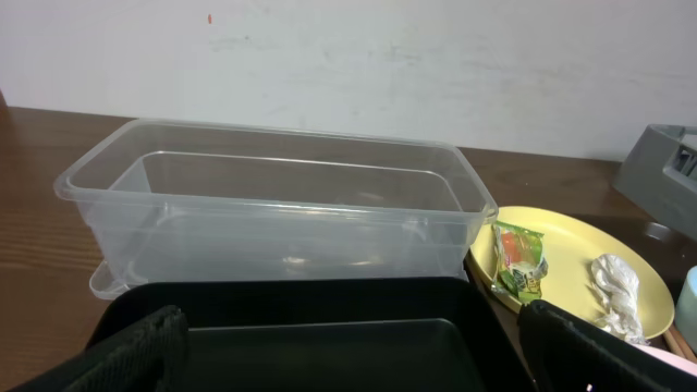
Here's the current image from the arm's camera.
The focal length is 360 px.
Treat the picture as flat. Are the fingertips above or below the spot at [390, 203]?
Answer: In the picture, the fingertips are below the spot at [390, 203].
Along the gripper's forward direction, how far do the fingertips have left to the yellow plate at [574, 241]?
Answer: Something like 0.268 m.
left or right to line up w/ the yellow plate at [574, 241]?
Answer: My answer: right.
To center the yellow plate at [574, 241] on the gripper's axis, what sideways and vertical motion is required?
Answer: Shift 0.255 m right and 0.150 m down.
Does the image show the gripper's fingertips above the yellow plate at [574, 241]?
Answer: No.
